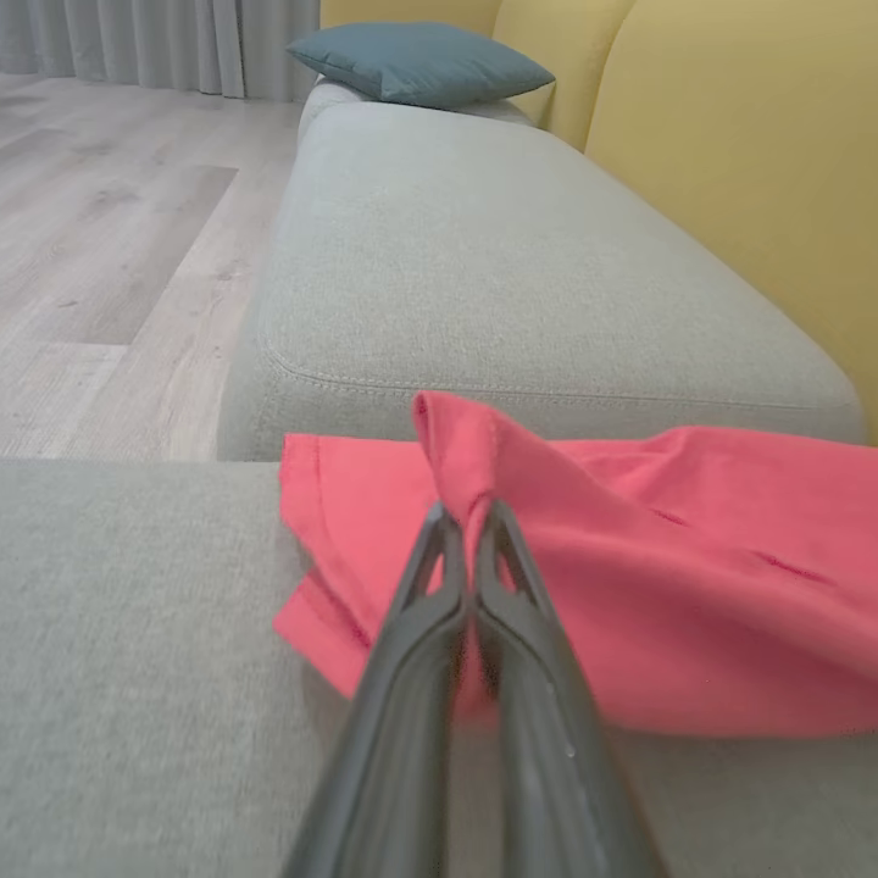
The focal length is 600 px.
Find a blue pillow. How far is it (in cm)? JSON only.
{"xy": [415, 62], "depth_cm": 129.6}
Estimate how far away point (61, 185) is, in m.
1.614
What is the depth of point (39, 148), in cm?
186.2
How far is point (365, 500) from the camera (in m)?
0.242
